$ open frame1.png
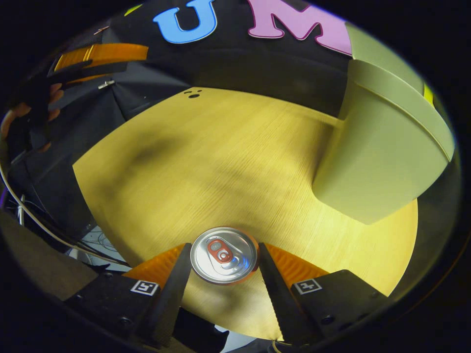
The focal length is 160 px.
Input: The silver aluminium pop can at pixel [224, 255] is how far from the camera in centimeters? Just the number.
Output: 12.1
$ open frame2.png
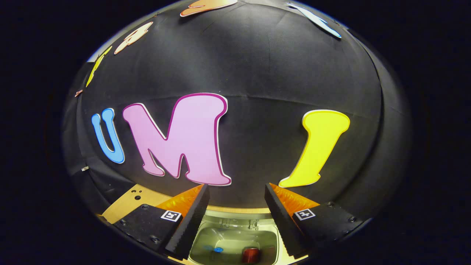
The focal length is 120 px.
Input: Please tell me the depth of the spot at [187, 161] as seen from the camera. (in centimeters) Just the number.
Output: 30.1
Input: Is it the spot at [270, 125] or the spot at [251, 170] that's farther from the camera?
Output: spot at [251, 170]
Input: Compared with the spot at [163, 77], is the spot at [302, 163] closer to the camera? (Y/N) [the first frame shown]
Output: Y
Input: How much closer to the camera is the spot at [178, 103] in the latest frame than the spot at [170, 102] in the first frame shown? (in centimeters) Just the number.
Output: 36.4
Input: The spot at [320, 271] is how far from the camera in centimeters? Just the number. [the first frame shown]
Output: 8.1
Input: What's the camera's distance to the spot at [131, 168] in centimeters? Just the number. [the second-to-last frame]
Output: 33.0
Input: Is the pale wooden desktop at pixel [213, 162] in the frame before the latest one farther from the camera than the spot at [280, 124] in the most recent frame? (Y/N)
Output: Y
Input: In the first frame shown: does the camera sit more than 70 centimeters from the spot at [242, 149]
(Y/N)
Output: N
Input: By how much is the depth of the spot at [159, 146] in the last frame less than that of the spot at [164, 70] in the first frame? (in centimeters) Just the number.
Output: 29.2
